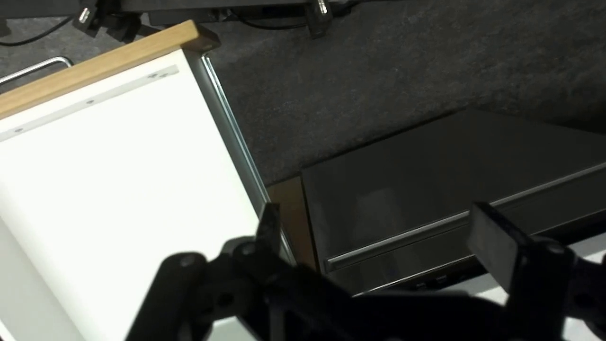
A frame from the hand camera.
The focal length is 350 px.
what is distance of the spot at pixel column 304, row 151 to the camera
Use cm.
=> 124.8
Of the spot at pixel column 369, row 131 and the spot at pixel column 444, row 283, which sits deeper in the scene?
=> spot at pixel column 369, row 131
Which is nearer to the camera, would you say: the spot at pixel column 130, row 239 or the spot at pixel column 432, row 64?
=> spot at pixel column 130, row 239
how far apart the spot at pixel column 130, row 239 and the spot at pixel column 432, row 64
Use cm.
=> 104.4
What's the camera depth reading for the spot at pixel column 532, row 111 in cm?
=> 124.1
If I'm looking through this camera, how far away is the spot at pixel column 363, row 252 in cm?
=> 61.8
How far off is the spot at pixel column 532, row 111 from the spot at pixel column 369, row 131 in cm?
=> 58.7
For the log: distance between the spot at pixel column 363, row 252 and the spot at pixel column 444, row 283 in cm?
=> 15.6
